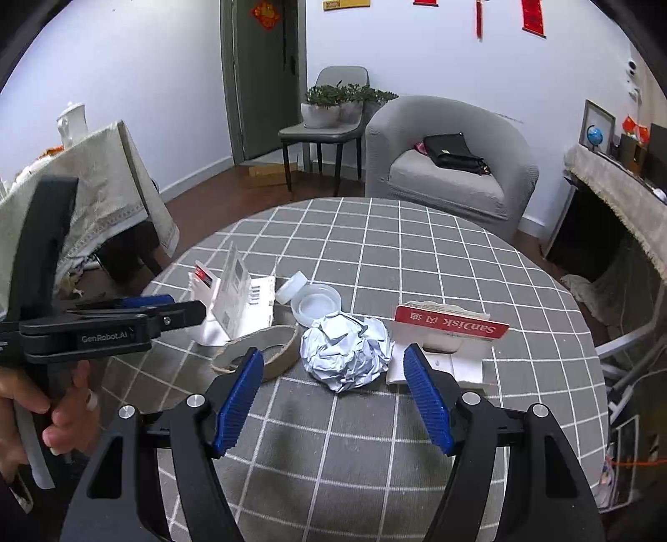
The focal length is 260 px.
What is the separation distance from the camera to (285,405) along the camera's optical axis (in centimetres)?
15.1

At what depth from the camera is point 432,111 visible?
105.2 centimetres

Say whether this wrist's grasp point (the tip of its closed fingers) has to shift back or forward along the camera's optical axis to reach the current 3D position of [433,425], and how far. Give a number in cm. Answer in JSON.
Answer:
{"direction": "back", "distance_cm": 5.4}

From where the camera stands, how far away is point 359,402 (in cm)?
15.3

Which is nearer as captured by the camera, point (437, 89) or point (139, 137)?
point (437, 89)

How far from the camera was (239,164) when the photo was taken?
2143 mm

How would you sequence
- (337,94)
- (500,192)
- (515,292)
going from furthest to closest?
(337,94), (500,192), (515,292)

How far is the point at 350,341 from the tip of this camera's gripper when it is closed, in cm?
1.9

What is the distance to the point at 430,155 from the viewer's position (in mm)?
1041

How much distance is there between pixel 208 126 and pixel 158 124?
0.49 meters

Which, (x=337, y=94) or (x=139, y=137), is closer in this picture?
(x=337, y=94)

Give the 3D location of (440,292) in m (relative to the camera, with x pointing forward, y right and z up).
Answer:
(0.223, 0.099, -0.010)

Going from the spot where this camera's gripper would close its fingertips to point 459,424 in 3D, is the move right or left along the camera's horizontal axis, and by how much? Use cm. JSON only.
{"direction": "right", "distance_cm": 4.0}

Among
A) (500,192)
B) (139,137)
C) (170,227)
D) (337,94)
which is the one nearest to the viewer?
(170,227)

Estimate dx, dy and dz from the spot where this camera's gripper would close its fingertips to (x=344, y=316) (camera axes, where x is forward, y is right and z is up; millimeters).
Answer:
(32, 6, 14)

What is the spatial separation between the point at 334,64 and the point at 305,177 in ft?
2.86

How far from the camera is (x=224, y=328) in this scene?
170mm

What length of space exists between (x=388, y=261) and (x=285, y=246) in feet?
0.36

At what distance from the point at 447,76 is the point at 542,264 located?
1.17 metres

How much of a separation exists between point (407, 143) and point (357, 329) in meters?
1.21

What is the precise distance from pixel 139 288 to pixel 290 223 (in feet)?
3.57

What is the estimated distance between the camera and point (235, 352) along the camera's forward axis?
169 mm

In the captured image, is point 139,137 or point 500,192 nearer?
point 500,192

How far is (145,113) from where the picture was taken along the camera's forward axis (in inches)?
45.05

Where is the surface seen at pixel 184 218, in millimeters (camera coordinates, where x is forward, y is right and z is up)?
(1419, -966, 406)

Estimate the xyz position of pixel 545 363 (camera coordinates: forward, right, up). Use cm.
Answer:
(15.8, 18.5, -7.2)

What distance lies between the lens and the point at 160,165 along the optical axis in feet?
4.86
